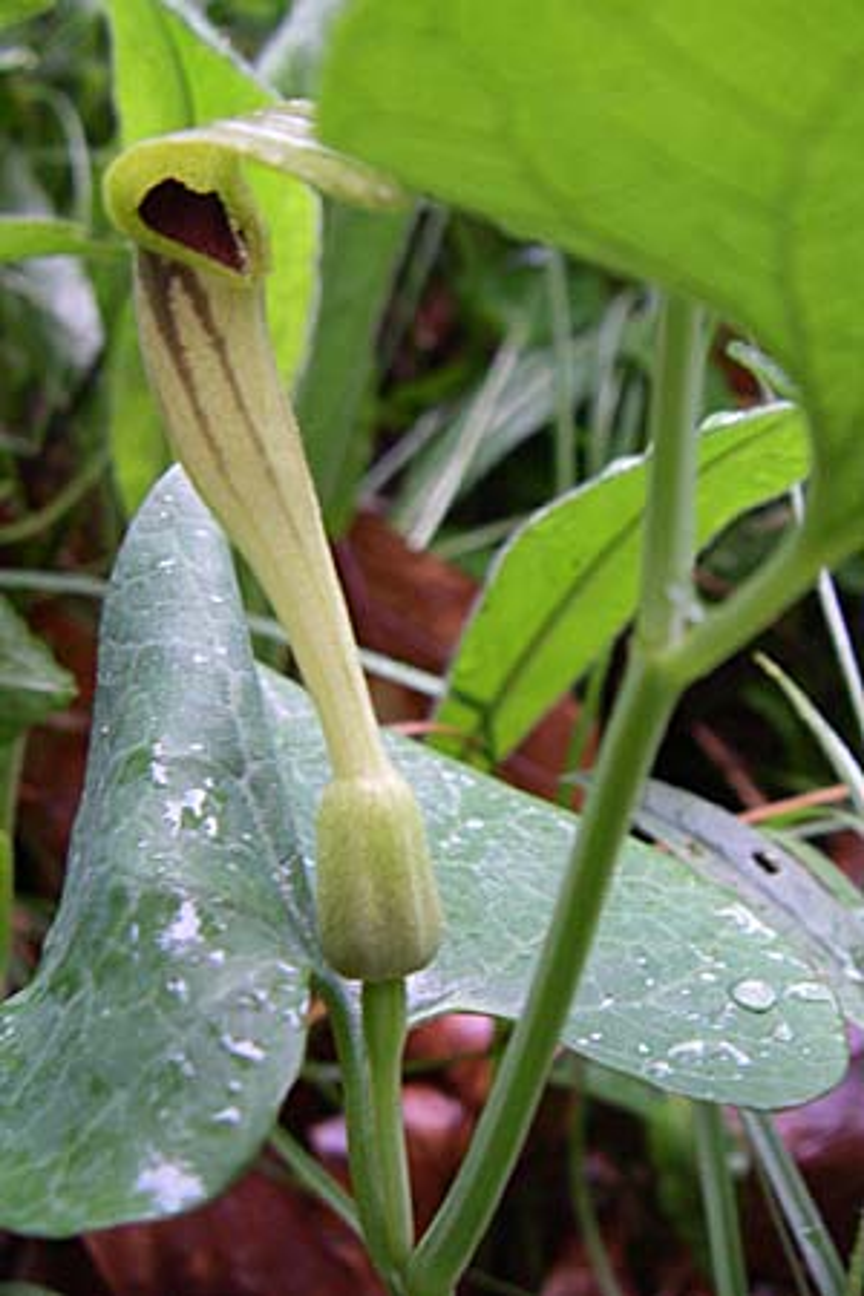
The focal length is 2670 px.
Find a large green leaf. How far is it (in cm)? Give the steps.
Pixel: (640, 960)
Endpoints: (266, 701), (836, 1075)
Size in pixels = sqrt((836 - 266)^2 + (1075 - 701)^2) = 682 px
Actual size ≈ 3.9 cm
Distance = focal length * actual size / size in pixels = 2670 * 3.9 / 682 = 15.3 cm
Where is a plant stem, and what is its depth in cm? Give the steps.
Pixel: (358, 1127)
Endpoints: (332, 980), (390, 1288)
Size in pixels = sqrt((390 - 332)^2 + (1288 - 980)^2) = 313 px
Actual size ≈ 1.6 cm
Distance = focal length * actual size / size in pixels = 2670 * 1.6 / 313 = 13.6 cm
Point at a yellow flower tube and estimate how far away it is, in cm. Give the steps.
Pixel: (275, 525)
Endpoints: (159, 145), (401, 974)
Size in pixels = sqrt((401 - 159)^2 + (974 - 145)^2) = 864 px
Actual size ≈ 4.4 cm
Distance = focal length * actual size / size in pixels = 2670 * 4.4 / 864 = 13.6 cm
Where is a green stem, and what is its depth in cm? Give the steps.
Pixel: (672, 482)
Endpoints: (663, 649), (681, 300)
Size in pixels = sqrt((681 - 663)^2 + (649 - 300)^2) = 349 px
Actual size ≈ 1.6 cm
Distance = focal length * actual size / size in pixels = 2670 * 1.6 / 349 = 12.2 cm
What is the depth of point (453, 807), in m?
0.169
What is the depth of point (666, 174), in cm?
10.3
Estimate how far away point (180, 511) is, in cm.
16.5
